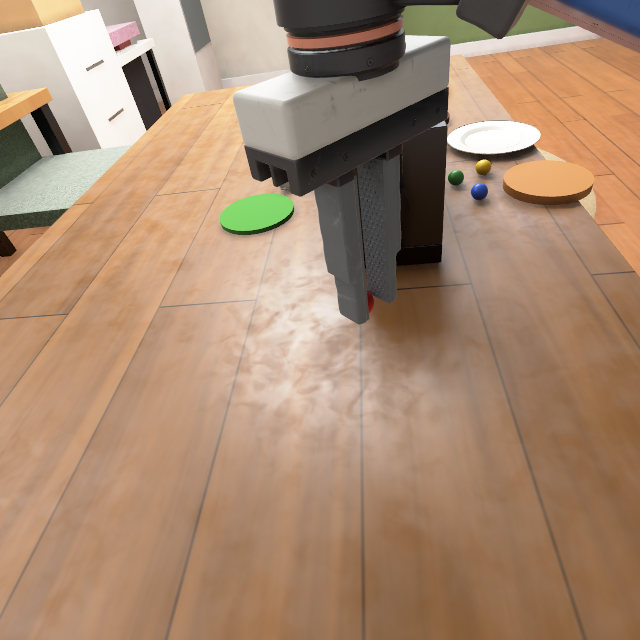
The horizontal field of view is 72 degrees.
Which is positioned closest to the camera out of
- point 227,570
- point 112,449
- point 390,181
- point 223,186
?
point 390,181

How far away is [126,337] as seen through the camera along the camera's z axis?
22.58 inches

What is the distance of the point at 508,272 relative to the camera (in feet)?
1.837

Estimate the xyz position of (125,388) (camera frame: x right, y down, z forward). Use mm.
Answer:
(-223, 79, 504)

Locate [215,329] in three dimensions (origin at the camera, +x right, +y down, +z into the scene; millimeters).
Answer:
(-133, 12, 560)

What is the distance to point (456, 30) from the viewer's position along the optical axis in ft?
13.323

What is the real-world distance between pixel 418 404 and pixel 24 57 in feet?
8.443

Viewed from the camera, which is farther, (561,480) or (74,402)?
(74,402)

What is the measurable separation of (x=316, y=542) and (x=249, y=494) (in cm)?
7.4

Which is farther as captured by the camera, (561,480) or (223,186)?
(223,186)

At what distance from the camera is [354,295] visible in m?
0.325

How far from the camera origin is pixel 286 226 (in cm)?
73.2

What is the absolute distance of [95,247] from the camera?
0.774 metres

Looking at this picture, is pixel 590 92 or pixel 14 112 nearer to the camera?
pixel 14 112

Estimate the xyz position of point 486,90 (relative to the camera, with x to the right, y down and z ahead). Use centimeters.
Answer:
(41.7, -57.4, 110.1)

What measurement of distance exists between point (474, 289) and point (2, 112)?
1.947 m

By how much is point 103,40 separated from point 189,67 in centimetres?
146.0

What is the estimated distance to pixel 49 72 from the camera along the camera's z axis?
6.907ft

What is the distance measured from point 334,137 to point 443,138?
0.304 meters

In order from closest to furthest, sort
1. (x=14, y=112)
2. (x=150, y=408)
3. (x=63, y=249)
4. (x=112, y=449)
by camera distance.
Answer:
(x=112, y=449)
(x=150, y=408)
(x=63, y=249)
(x=14, y=112)

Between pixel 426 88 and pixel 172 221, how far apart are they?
0.640 m

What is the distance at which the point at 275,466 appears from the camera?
1.319 feet

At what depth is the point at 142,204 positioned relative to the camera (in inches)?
34.78
